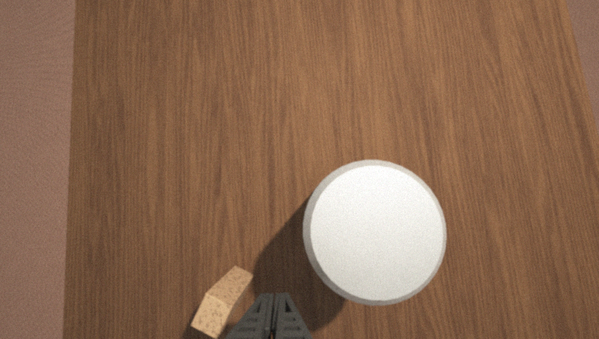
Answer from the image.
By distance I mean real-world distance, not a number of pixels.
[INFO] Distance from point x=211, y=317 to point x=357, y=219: 12 centimeters
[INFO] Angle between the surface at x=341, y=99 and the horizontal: 0 deg
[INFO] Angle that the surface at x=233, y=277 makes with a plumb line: 0 deg
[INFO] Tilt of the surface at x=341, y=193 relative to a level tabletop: 0 deg
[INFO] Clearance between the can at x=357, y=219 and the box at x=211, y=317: 6 centimeters
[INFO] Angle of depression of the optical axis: 83 deg
